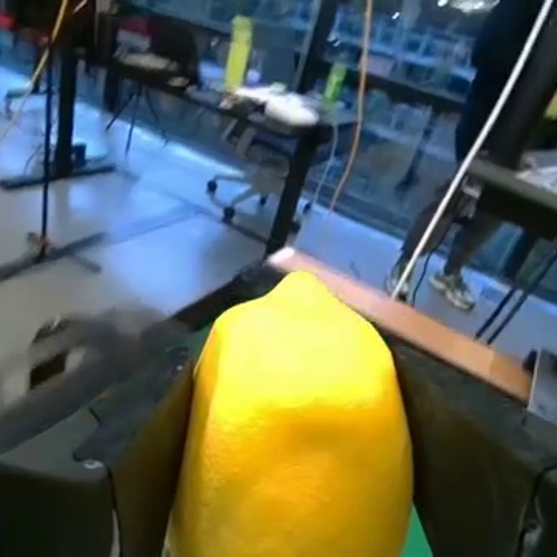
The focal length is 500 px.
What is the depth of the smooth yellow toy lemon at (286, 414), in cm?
8.8
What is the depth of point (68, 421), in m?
0.07
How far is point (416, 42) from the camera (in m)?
2.66
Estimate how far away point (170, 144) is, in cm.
367.5
